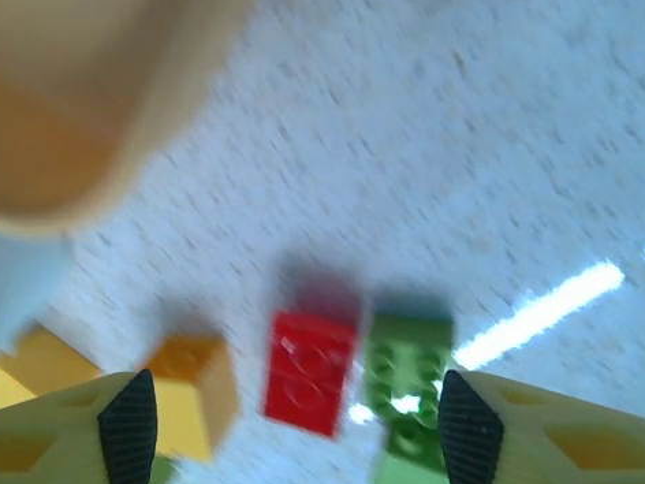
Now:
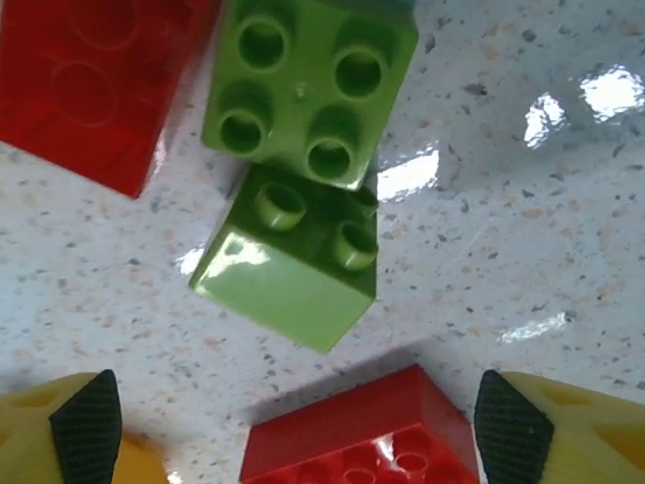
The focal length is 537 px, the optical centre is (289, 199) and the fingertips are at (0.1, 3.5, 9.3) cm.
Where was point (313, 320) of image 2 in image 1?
out of view
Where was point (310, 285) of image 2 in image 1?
[435, 481]
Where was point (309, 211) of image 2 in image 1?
[427, 441]
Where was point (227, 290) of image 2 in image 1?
out of view
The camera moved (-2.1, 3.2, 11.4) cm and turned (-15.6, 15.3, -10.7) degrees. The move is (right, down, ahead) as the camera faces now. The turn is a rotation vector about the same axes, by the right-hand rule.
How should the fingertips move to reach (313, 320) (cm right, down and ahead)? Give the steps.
In image 1: out of view, so can't triangulate
Estimated depth ≈ 10.4 cm
Right of the camera = (x - centre x) · depth / focal length = (313 - 289) · 10.4 / 537 = 0.5 cm
Down from the camera = (y - centre y) · depth / focal length = (320 - 199) · 10.4 / 537 = 2.3 cm
Offset = (right, down, depth) - fingertips = (0.5, 2.3, 10.4) - (0.1, 3.5, 9.3) = (0.4, -1.2, 1.1) cm
Is that point where the fingertips would close? maybe
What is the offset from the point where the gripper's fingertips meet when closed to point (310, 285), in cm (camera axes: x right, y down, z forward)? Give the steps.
In image 1: (435, 481)
Lens distortion: small
With the camera's turn undone = (435, 481) rotated by (15.6, -15.3, 10.7) degrees = (246, 317)
Shift in x = 246 - 310 = -64 px
Pixels from centre = 246 - 289 = -43 px
Depth = (focal length · move right - pixels from centre · move ahead) / shift = (537 · (-2.1) - (-43) · 11.4) / (-64) = (-1127.7 - (-490.2)) / (-64) = -637.5 / (-64) = 10.0 cm
Right of the camera = (x - centre x) · depth / focal length = (310 - 289) · 10.0 / 537 = 0.4 cm
Down from the camera = (y - centre y) · depth / focal length = (285 - 199) · 10.0 / 537 = 1.6 cm
Offset = (right, down, depth) - fingertips = (0.4, 1.6, 10.0) - (0.1, 3.5, 9.3) = (0.3, -1.9, 0.7) cm
Is that point where the fingertips would close? maybe
